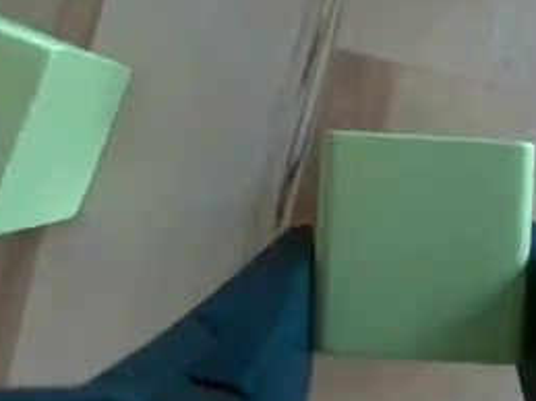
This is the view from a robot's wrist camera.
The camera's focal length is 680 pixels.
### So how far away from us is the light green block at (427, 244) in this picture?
Approximately 3.6 inches.

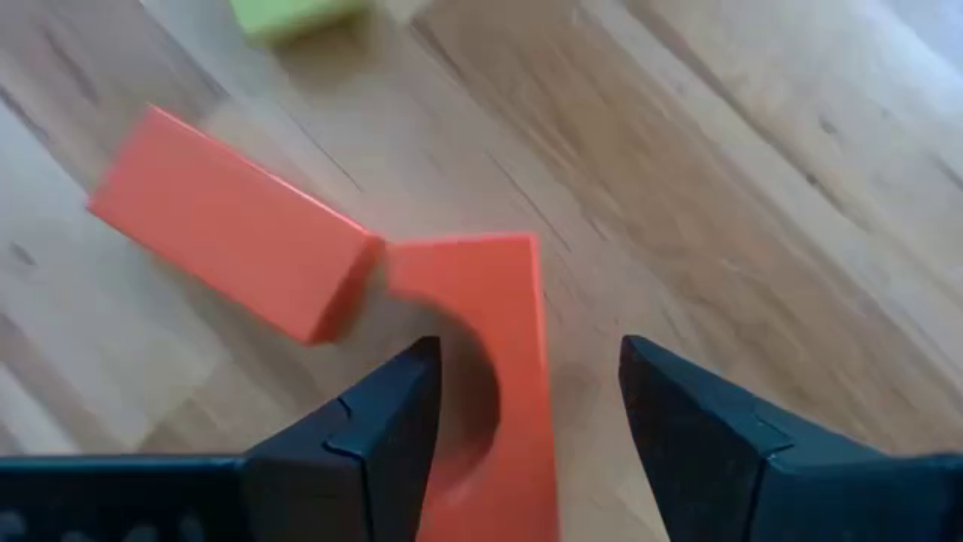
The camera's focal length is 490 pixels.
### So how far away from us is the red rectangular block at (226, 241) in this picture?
Approximately 4.2 inches.

